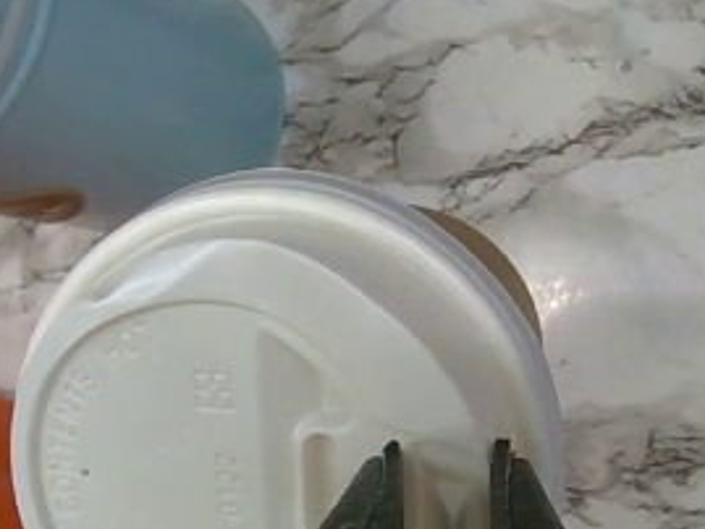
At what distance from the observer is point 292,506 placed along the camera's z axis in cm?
15.4

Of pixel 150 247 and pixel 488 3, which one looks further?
pixel 488 3

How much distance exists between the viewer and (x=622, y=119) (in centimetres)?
36.1

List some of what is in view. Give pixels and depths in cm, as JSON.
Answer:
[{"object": "white lid", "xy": [216, 430], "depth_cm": 15.6}]

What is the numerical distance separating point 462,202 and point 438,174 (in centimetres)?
1.4

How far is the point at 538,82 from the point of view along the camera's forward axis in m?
0.374

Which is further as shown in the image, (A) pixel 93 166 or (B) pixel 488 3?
(B) pixel 488 3

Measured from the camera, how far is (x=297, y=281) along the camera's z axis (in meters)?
0.144

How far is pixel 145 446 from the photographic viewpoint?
16.0 centimetres

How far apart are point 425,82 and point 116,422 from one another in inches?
10.06

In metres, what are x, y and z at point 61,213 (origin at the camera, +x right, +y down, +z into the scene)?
(-0.092, -0.016, 0.349)

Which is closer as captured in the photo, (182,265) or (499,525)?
(499,525)

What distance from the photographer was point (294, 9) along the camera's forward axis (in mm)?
415

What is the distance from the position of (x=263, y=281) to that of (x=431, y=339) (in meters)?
0.025

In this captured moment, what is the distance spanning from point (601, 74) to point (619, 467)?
14.0cm

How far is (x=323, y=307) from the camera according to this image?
0.143 m

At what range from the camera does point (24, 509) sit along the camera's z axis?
0.170m

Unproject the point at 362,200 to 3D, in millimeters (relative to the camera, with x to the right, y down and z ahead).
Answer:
(2, -9, 152)
